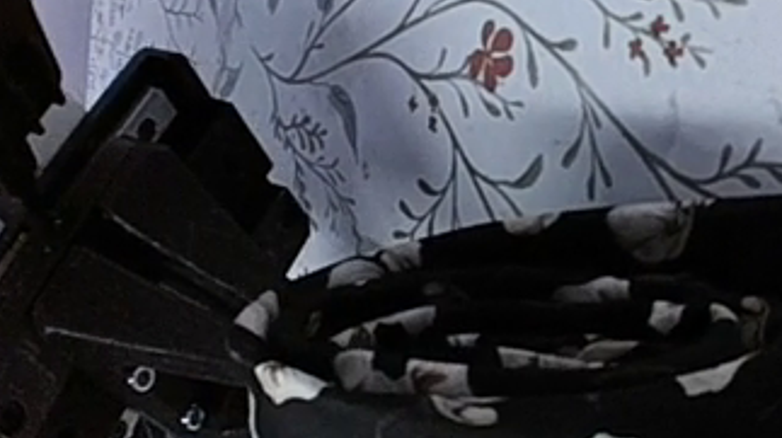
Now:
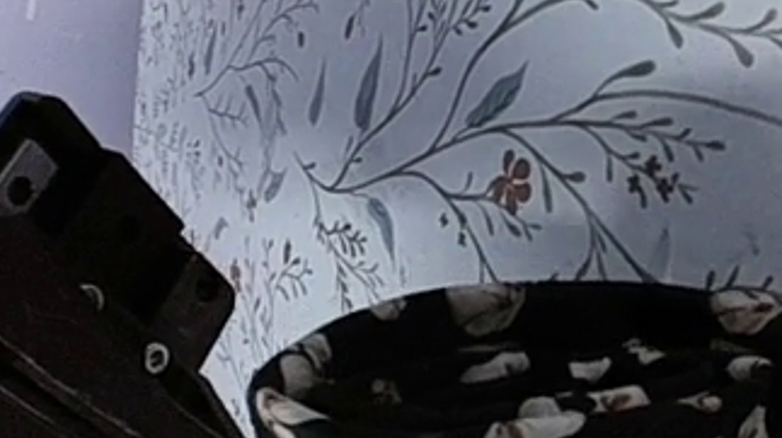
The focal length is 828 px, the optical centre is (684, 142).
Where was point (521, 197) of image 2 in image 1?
[501, 71]
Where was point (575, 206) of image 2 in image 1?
[564, 79]
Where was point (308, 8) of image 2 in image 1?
out of view
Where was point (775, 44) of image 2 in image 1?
out of view
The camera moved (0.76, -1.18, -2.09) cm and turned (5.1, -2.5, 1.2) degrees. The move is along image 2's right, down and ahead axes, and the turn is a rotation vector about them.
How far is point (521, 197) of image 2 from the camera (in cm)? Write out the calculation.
Same point in image 1: (501, 71)
Lens distortion: small
Corrected for the turn = (501, 71) rotated by (-5.1, 2.5, -1.2) degrees = (538, 149)
Disparity in y = 149 − 197 = -48 px
Pixels from centre = 149 − 142 = 7 px
Depth = (focal length × move down − pixels from centre × move ahead) / disparity = (828 × (-1.18) − 7 × (-2.09)) / (-48) = (-977.04 − (-14.63)) / (-48) = -962.41 / (-48) = 20.1 cm
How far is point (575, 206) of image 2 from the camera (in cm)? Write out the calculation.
Same point in image 1: (564, 79)
Lens distortion: small
Corrected for the turn = (564, 79) rotated by (-5.1, 2.5, -1.2) degrees = (600, 155)
Disparity in y = 155 − 206 = -51 px
Pixels from centre = 155 − 142 = 13 px
Depth = (focal length × move down − pixels from centre × move ahead) / disparity = (828 × (-1.18) − 13 × (-2.09)) / (-51) = (-977.04 − (-27.17)) / (-51) = -949.87 / (-51) = 18.6 cm
